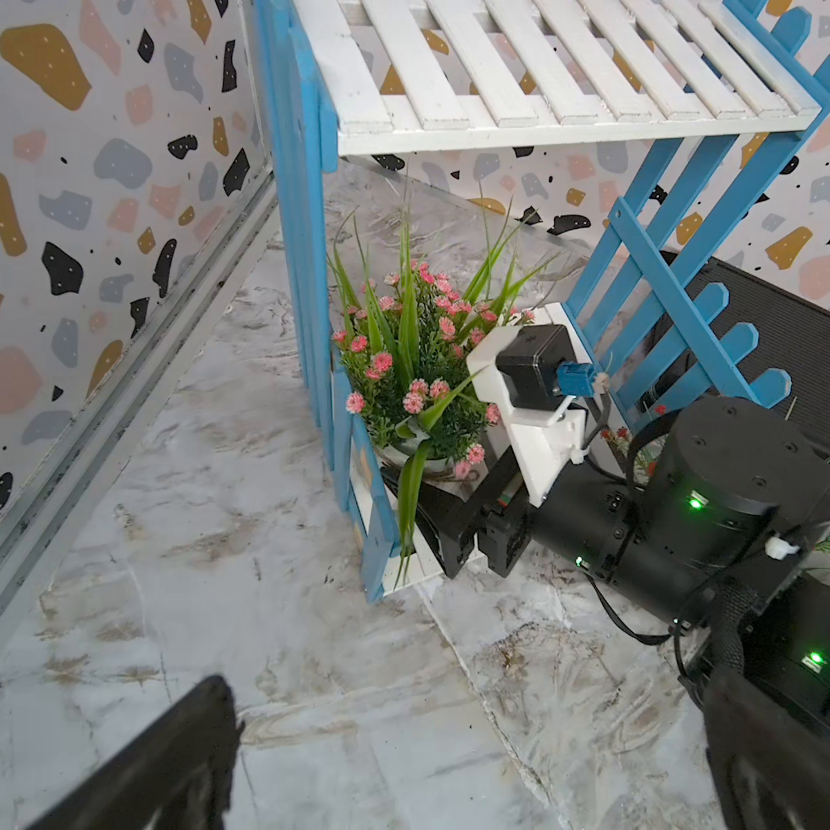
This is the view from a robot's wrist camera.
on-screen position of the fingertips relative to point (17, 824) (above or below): above
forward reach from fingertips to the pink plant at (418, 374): 18.2 centimeters
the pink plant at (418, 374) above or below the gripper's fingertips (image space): above
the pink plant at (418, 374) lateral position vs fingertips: 2.9 centimeters left
